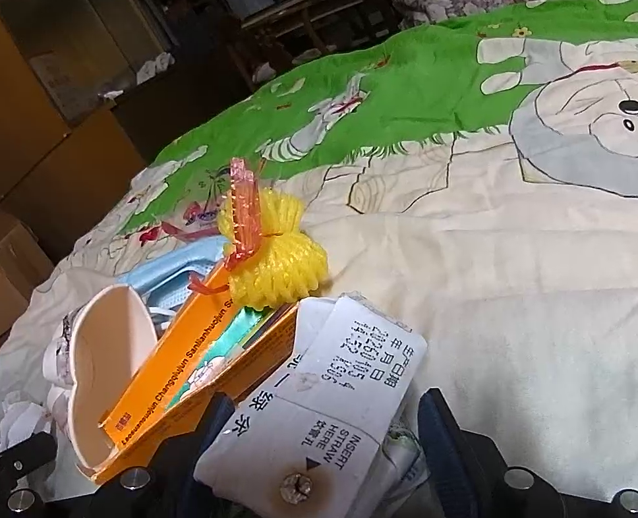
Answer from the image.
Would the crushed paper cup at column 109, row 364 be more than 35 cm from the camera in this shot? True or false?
false
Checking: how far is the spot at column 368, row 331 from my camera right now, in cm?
approximately 11.5 cm
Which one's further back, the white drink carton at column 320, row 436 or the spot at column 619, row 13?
the spot at column 619, row 13
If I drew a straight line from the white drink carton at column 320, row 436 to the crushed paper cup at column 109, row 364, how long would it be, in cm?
approximately 11.7 cm
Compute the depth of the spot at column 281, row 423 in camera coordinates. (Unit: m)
approximately 0.086 m
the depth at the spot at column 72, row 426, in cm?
approximately 12.9 cm
